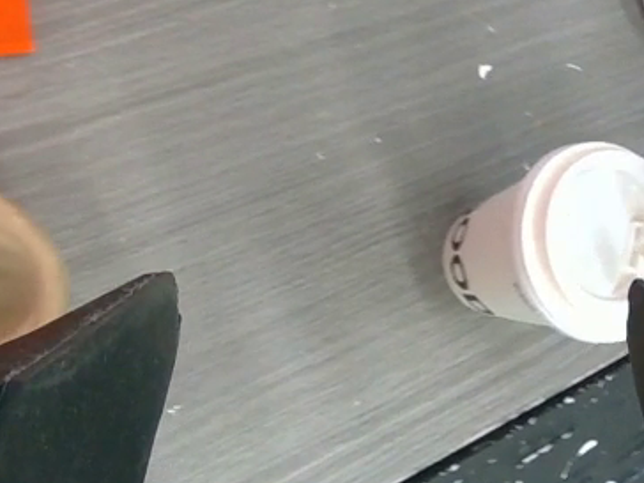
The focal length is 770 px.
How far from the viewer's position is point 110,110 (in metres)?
0.38

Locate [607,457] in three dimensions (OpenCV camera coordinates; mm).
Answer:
(169, 127, 439)

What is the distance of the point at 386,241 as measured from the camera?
16.35 inches

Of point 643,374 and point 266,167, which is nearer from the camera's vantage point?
point 643,374

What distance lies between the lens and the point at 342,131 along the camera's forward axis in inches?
16.33

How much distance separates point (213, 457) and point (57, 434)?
0.29m

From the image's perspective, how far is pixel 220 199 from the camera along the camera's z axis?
393mm

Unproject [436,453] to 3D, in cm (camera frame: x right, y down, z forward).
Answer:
(6.2, 11.4, 41.1)

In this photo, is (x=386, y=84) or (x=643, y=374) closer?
(x=643, y=374)

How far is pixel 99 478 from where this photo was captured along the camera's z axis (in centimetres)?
11.9

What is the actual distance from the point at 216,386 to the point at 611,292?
0.631 ft

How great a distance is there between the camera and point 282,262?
39.9 cm

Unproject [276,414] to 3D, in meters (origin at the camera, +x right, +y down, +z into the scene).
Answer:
(-0.021, 0.086, 0.390)

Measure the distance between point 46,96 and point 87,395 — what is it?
293 millimetres

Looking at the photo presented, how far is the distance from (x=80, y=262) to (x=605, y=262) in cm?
23.9

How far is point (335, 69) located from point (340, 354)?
0.15m

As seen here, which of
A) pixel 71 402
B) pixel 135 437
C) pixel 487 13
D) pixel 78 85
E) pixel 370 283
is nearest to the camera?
pixel 71 402

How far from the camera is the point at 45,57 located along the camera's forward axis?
0.38 meters

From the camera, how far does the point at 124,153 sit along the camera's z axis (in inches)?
15.06

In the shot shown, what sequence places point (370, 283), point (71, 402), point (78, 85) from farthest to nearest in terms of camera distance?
point (370, 283) → point (78, 85) → point (71, 402)

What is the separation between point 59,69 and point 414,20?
0.19m

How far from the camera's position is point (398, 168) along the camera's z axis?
1.384ft
